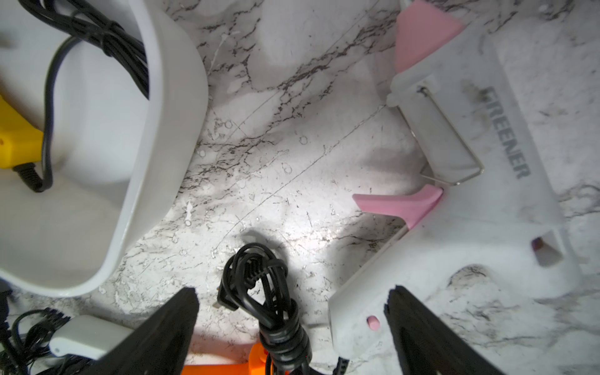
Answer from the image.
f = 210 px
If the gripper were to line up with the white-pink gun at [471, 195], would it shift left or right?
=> Right.
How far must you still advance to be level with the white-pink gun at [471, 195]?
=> ~3.0 centimeters.
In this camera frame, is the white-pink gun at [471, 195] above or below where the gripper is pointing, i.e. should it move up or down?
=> Up.
